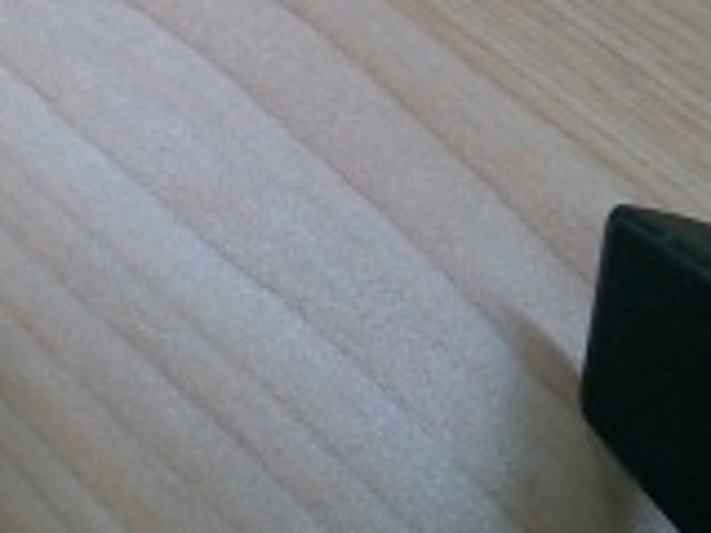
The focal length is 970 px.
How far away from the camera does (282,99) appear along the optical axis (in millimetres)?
122

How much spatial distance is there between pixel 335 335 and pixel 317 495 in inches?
0.70

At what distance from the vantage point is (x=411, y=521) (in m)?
0.103

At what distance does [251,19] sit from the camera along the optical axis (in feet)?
0.416

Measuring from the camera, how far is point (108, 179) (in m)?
0.113

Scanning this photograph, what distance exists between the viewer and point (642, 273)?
0.088m

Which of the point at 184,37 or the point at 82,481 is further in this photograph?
the point at 184,37

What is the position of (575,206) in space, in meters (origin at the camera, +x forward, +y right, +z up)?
(0.123, 0.025, 0.007)

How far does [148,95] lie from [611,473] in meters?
0.068

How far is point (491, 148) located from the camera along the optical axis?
12.5 cm

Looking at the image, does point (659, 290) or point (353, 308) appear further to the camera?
point (353, 308)

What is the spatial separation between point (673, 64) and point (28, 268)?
0.087 meters

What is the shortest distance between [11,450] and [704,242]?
0.068 m

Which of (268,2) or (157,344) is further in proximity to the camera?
(268,2)

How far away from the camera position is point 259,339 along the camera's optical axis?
0.108 metres

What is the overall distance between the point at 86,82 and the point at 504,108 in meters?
0.053

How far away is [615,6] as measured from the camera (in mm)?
139

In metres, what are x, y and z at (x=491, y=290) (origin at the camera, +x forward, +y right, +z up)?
(0.116, 0.015, -0.003)

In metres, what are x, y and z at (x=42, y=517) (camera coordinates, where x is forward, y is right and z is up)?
(0.095, -0.032, -0.026)

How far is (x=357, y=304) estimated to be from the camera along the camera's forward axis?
112 millimetres
